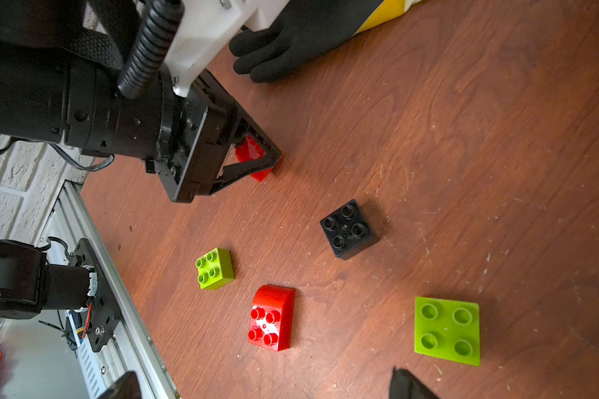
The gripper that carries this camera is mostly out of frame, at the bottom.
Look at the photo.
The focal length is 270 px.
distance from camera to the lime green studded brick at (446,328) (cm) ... 15.4
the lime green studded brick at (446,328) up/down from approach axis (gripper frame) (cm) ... down 2.6
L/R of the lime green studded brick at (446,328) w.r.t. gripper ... right
